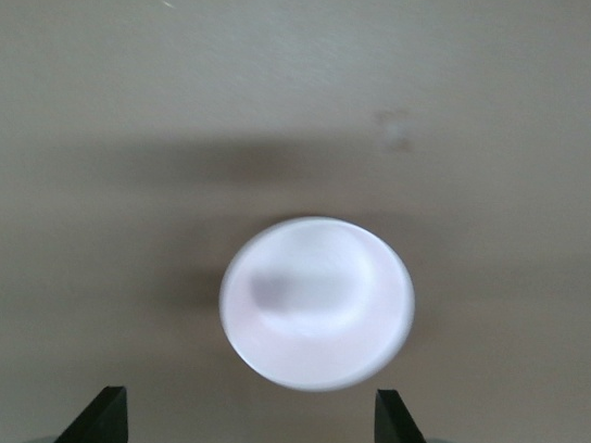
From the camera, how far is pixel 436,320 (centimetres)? The depth is 33.0 centimetres.
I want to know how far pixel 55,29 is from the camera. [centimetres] The camera is 25.8 centimetres from pixel 55,29.
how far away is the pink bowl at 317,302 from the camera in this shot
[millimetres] 320 millimetres or so.
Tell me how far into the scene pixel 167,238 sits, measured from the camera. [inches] Somewhere near 11.7 inches.
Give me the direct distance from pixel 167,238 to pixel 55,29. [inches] Straight line: 5.8 inches.
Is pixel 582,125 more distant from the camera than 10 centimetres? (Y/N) Y.
